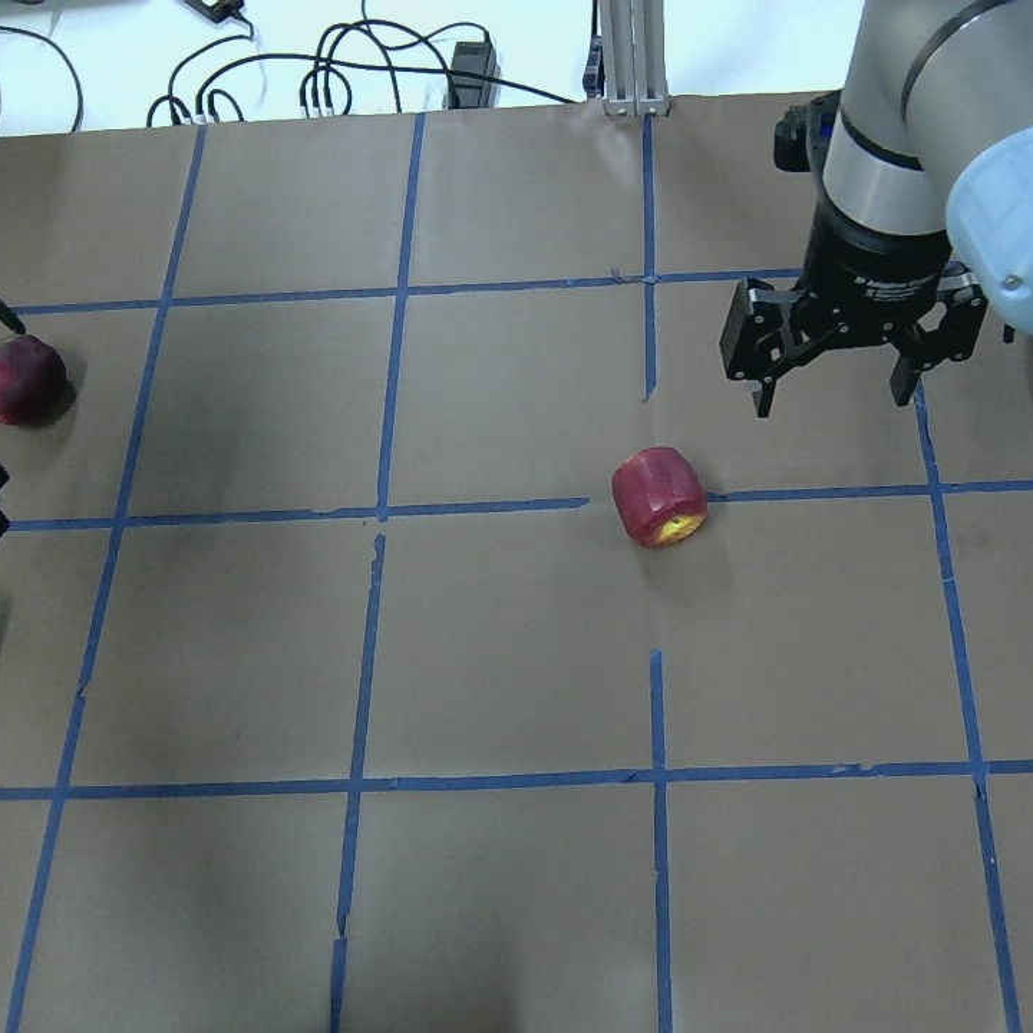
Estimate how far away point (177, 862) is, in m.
0.78
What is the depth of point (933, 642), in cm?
82.0
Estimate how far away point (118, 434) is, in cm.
94.4
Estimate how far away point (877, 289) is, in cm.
51.7
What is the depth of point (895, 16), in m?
0.40
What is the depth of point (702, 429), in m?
0.91
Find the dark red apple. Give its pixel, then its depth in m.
(15, 380), 0.902 m
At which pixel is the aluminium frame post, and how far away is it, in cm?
(634, 32), 97.4 cm
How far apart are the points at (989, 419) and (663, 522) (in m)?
0.32
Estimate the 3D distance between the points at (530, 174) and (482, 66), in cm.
24.4
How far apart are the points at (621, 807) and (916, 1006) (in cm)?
25.1
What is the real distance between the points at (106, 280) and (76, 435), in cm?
18.6
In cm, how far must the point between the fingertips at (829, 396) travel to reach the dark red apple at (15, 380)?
72.9
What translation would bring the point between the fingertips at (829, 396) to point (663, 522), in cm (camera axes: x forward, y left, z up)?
16.9, 10.3, -8.4
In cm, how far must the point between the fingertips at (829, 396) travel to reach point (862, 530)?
23.8
